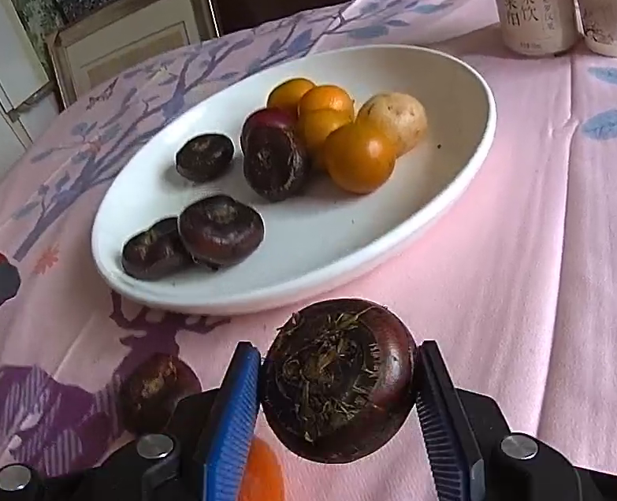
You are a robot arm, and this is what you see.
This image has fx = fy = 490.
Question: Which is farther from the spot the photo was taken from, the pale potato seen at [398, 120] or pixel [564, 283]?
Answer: The pale potato seen at [398, 120].

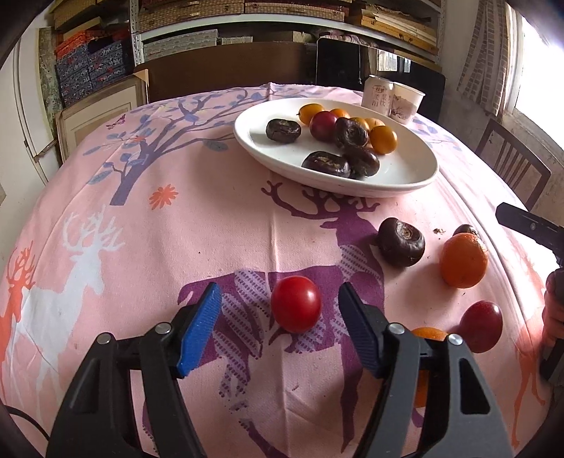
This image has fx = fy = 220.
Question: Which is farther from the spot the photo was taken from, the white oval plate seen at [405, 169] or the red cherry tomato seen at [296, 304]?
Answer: The white oval plate.

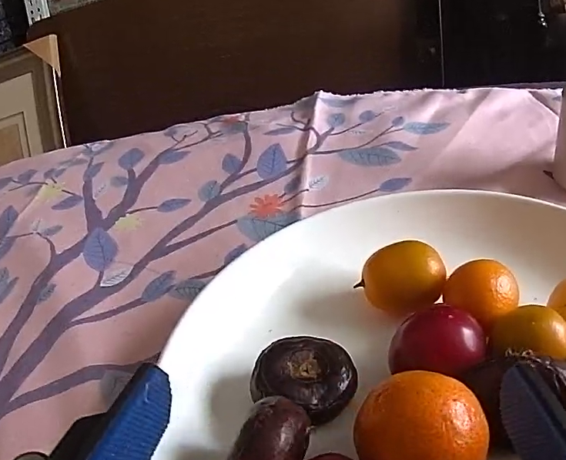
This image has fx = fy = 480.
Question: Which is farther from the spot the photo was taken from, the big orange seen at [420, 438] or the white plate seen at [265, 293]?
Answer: The white plate.

